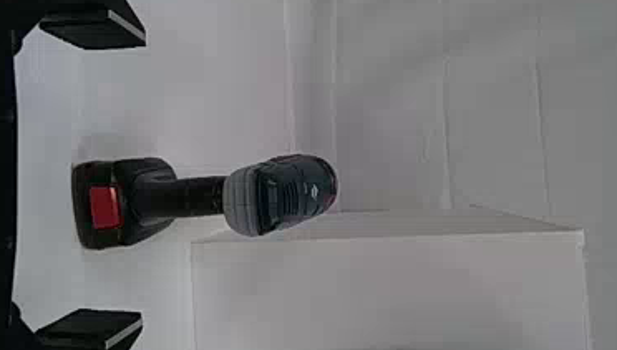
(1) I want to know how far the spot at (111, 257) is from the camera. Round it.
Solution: 29 centimeters.
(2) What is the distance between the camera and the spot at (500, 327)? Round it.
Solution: 35 centimeters.
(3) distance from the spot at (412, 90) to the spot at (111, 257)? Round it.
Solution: 82 centimeters.
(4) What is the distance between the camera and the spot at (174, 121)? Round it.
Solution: 40 centimeters.
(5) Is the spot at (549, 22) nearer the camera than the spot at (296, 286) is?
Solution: No.
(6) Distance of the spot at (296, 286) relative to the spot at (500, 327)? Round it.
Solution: 21 centimeters.
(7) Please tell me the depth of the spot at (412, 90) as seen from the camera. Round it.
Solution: 92 centimeters.
